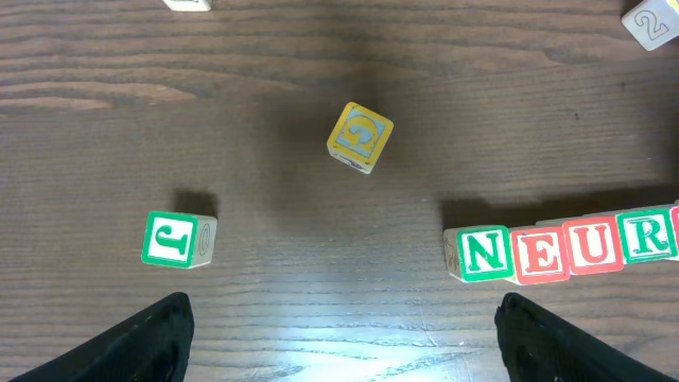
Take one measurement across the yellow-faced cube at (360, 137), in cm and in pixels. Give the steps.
Actual size ≈ 3.0 cm
Edges: (335, 125), (382, 149)
Apparent size = √((382 - 335)² + (149 - 125)²) = 53 px
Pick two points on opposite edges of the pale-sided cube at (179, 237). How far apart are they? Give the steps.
Actual size ≈ 3.0 cm
Edges: (176, 266), (182, 213)
Apparent size = √((182 - 176)² + (266 - 213)²) = 53 px
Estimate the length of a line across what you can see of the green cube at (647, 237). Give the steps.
Actual size ≈ 2.7 cm
Edges: (643, 212), (651, 260)
Apparent size = √((651 - 643)² + (260 - 212)²) = 49 px
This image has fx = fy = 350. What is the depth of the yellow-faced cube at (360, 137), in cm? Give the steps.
Depth = focal length × actual size / apparent size = 350 × 3.0 / 53 = 19.8 cm
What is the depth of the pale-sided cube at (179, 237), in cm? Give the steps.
Depth = focal length × actual size / apparent size = 350 × 3.0 / 53 = 19.8 cm
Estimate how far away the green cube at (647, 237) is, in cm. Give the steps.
Depth = focal length × actual size / apparent size = 350 × 2.7 / 49 = 19.3 cm
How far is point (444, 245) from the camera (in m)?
0.222
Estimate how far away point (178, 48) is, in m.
0.240
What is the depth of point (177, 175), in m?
0.231
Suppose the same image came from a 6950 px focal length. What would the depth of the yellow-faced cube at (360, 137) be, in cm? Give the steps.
Depth = focal length × actual size / apparent size = 6950 × 3.0 / 53 = 393.4 cm
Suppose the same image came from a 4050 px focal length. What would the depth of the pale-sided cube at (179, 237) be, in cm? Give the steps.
Depth = focal length × actual size / apparent size = 4050 × 3.0 / 53 = 229.2 cm
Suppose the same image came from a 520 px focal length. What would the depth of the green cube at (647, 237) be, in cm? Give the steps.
Depth = focal length × actual size / apparent size = 520 × 2.7 / 49 = 28.7 cm
